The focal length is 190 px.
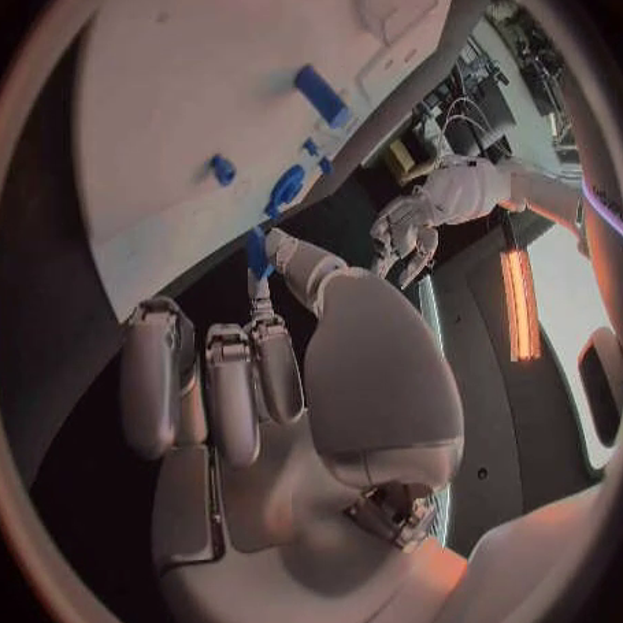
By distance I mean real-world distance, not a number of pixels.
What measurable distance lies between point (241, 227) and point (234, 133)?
158 mm

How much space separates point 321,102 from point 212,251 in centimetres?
19.8

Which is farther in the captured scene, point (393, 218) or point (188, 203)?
point (393, 218)

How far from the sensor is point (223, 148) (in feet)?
0.31

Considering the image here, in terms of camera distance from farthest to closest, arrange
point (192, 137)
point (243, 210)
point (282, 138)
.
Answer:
point (243, 210) > point (282, 138) > point (192, 137)

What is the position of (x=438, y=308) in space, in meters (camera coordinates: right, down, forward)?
(1.920, -0.026, 2.399)

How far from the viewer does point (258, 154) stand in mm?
133

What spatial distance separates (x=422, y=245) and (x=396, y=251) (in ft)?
0.17

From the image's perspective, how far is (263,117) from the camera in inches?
3.85

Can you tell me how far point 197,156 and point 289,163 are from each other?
0.463ft

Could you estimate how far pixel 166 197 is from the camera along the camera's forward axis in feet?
0.28

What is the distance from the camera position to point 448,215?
25.9 cm

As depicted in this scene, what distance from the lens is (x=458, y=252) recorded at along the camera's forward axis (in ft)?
8.36

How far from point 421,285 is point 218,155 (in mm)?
3643

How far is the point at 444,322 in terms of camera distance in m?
2.16

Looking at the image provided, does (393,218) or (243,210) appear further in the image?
(393,218)

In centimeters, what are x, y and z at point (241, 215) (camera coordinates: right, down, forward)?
(-8.8, -9.6, 21.0)

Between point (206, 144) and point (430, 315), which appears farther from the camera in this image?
point (430, 315)

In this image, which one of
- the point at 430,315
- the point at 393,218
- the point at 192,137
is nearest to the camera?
the point at 192,137

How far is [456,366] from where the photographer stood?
5.321ft

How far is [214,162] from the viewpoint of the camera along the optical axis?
98 millimetres

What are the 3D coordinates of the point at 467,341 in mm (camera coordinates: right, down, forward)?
(1774, 282, 1650)

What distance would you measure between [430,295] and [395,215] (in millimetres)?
3022
